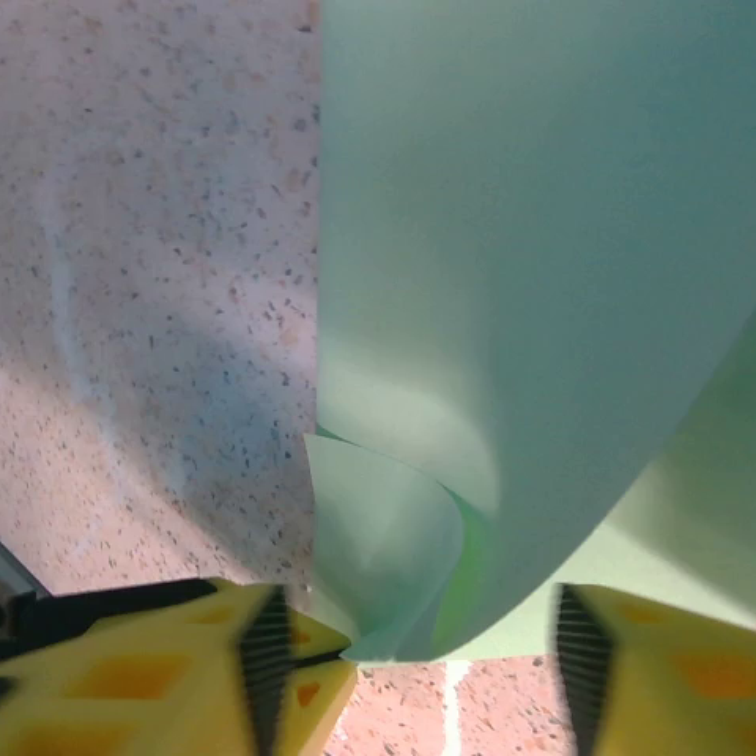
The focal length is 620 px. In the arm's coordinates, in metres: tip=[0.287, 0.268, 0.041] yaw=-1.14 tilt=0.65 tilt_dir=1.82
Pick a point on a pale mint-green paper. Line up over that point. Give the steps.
Pale mint-green paper: at (574, 188)
Going straight down, the gripper lands at: (523, 517)
Gap right in the image ≈ 0.006 m
Gap up in the image ≈ 0.060 m
Image right, in the arm's axes = (cos(yaw), sin(yaw)) = (cos(-1.14), sin(-1.14)) = (0.418, -0.909)
Image up, in the arm's axes = (-sin(yaw), cos(yaw)) = (0.909, 0.418)
Move = gap right × image right + gap up × image up = 0.006 × (0.418, -0.909) + 0.060 × (0.909, 0.418) = (0.057, 0.020) m
New position = tip + move = (0.287, 0.268) + (0.057, 0.020) = (0.344, 0.288) m
Length of the move = √(0.057² + 0.020²) = 0.060 m
Lined up to begin with (within 0.02 m)? 0.060 ≥ 0.02, so no
